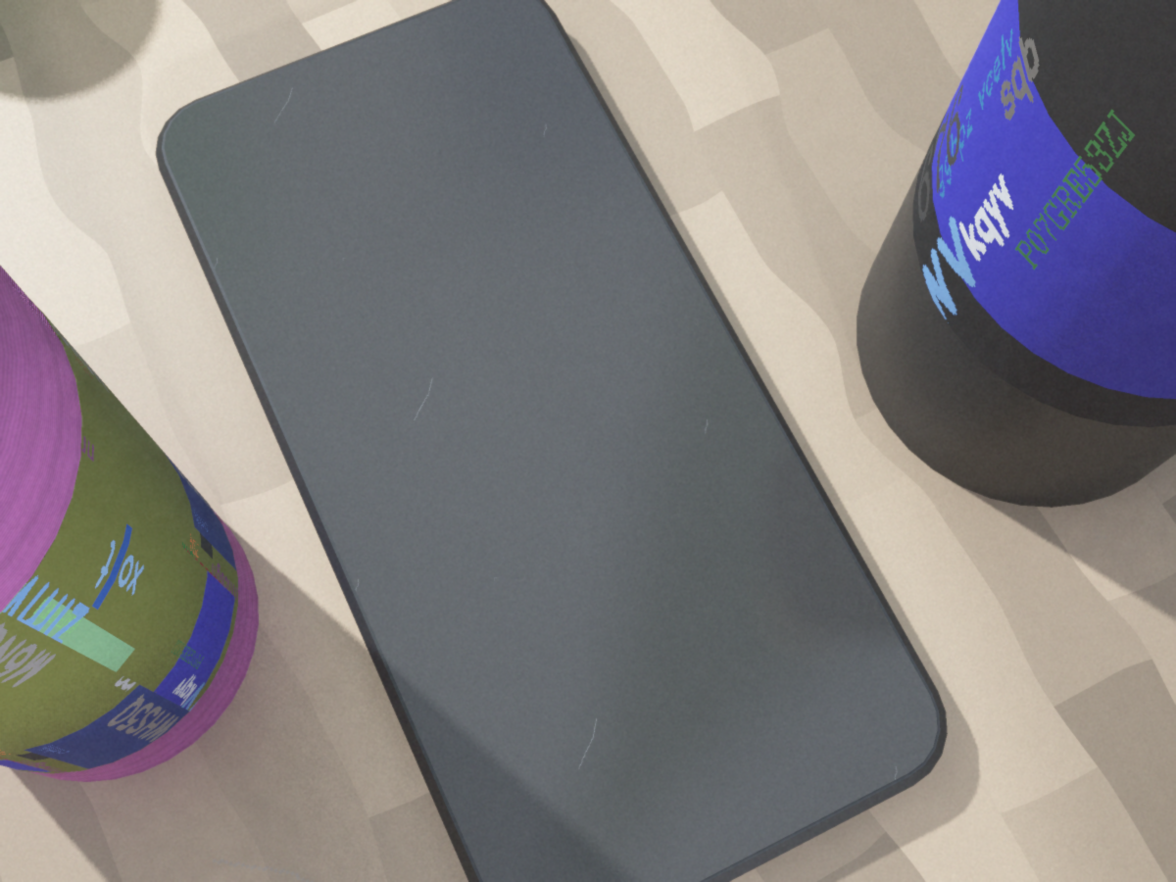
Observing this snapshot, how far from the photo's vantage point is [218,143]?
23.5cm

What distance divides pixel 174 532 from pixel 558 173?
0.10 metres

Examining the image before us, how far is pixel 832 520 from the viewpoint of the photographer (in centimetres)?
21.5

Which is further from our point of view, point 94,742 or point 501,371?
point 501,371

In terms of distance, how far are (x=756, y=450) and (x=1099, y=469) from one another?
5.2cm

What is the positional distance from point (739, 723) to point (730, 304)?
0.07 metres

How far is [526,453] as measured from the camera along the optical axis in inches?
8.56

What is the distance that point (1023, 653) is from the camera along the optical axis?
217 millimetres

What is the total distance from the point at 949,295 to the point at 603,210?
6.8 cm

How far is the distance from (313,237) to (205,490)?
0.05 metres

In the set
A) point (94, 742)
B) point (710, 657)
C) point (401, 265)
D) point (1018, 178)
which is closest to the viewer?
point (1018, 178)

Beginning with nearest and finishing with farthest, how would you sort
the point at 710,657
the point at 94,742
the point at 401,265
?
the point at 94,742, the point at 710,657, the point at 401,265

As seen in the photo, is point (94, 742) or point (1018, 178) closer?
point (1018, 178)

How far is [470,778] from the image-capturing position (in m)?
0.20

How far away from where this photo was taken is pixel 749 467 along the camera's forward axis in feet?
0.71

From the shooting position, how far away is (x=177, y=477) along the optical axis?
180 millimetres

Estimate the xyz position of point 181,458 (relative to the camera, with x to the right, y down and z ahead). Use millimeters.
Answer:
(-68, 3, 224)

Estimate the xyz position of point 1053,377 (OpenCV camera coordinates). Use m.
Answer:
(0.062, -0.008, 0.181)

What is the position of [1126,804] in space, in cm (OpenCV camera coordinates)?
(8.4, 5.6, 20.9)

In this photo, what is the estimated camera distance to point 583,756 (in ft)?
0.66

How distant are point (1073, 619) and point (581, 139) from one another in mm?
116

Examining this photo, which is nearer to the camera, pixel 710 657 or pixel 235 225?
pixel 710 657

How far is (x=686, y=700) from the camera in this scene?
0.672 ft
